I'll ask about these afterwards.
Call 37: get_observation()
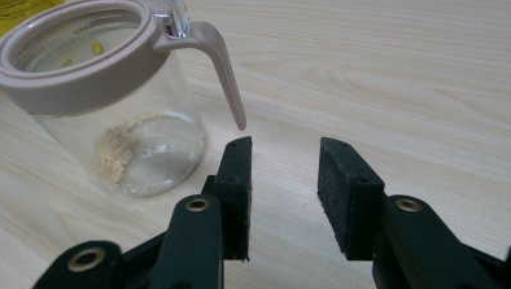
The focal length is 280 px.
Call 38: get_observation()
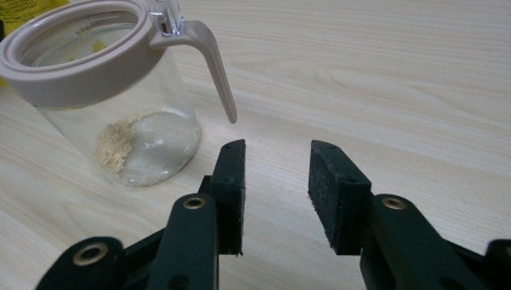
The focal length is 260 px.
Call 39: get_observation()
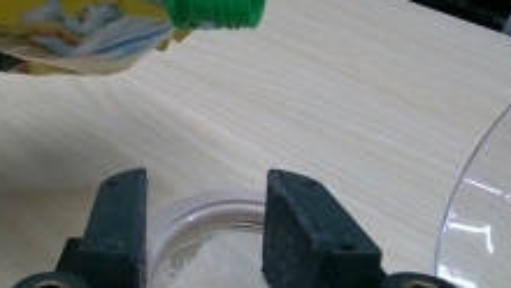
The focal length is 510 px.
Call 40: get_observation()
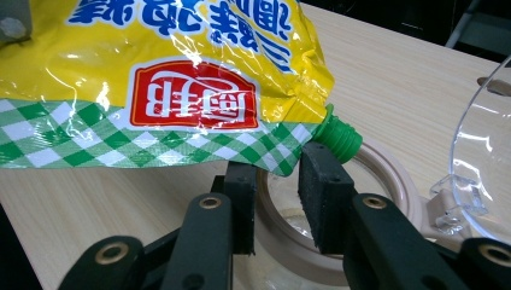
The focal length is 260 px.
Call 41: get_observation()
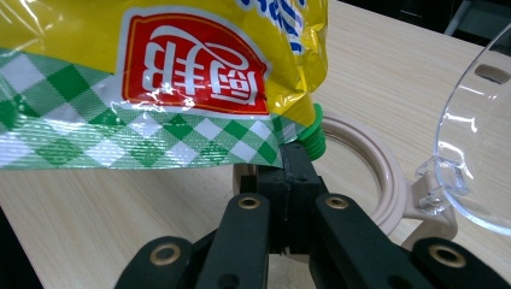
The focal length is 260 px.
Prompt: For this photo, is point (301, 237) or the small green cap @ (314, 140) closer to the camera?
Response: Point (301, 237)

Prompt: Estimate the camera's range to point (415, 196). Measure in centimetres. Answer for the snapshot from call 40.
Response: 12 cm

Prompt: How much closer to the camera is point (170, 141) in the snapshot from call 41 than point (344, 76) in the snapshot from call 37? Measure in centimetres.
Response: 17 cm

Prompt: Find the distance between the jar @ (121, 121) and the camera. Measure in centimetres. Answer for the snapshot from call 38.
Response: 14 cm

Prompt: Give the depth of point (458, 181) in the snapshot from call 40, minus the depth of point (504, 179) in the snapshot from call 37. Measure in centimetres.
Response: -5 cm

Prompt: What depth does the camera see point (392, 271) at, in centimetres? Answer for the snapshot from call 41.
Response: 5 cm

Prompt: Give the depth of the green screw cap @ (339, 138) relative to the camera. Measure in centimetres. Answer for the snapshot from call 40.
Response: 10 cm

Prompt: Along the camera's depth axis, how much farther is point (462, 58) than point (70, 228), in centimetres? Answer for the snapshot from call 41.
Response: 20 cm

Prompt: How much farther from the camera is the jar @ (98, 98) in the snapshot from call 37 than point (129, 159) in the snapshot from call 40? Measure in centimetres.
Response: 4 cm

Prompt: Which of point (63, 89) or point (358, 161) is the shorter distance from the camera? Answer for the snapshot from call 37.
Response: Point (358, 161)

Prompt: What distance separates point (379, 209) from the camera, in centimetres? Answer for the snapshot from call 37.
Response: 7 cm

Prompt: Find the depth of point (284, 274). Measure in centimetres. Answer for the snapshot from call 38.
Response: 14 cm

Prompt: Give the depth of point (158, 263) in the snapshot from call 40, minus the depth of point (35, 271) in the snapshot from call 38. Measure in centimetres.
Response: -9 cm

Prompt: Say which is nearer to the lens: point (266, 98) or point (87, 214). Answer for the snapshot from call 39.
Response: Point (87, 214)

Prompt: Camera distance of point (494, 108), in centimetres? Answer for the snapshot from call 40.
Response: 11 cm

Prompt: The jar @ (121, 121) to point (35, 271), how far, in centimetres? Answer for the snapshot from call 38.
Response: 10 cm

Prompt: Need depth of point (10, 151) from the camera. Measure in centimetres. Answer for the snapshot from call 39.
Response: 30 cm

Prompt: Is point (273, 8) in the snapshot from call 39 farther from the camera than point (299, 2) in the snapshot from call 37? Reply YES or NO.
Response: YES

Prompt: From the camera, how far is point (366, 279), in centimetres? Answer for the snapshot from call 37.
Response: 14 cm

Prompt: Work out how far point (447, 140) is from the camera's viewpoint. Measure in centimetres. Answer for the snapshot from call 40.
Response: 28 cm

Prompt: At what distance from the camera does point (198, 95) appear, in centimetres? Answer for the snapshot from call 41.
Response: 7 cm

